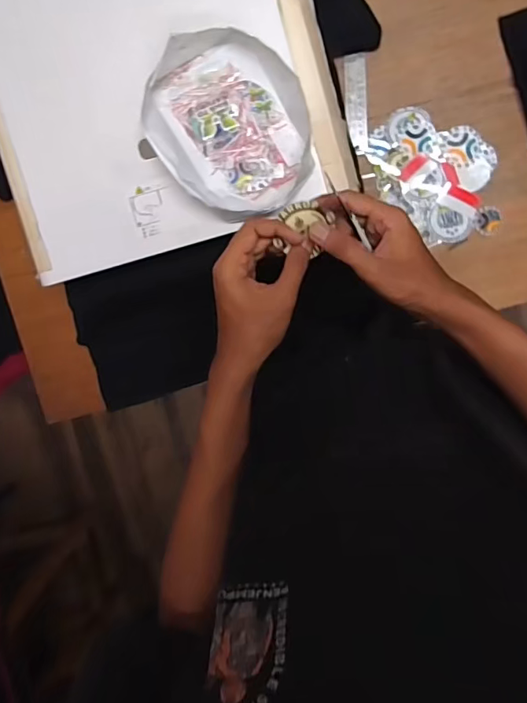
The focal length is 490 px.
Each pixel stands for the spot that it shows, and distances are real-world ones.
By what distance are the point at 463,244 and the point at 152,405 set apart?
1165 millimetres

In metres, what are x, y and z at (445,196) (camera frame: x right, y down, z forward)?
(0.254, -0.222, 0.667)

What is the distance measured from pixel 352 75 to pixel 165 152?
1.052 feet

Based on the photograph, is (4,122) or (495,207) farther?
(495,207)

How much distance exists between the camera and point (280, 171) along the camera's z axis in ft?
1.717

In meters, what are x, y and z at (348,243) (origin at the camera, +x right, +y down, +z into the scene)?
(0.072, -0.096, 0.410)

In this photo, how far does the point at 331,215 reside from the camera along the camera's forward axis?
430 mm

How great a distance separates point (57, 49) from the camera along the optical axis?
0.526m

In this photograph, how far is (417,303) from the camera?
0.420 metres

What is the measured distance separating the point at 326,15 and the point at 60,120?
0.389 metres

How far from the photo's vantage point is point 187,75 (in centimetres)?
50.4

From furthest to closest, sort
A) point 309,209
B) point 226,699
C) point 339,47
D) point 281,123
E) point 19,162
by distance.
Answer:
point 339,47 → point 19,162 → point 281,123 → point 309,209 → point 226,699

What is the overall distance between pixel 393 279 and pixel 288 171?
19.4 cm

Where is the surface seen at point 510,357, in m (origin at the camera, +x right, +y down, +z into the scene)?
(0.202, -0.001, 0.418)

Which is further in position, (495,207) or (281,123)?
(495,207)

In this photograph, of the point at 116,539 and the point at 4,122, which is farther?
the point at 116,539

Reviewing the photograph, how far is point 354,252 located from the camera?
1.351ft

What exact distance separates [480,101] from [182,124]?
16.18 inches

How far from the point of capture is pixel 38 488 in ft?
5.868

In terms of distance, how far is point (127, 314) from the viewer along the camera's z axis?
2.185 feet

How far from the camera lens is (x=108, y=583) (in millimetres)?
1761

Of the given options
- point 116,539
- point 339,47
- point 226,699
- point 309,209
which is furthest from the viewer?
point 116,539

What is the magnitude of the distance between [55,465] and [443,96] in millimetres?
1680
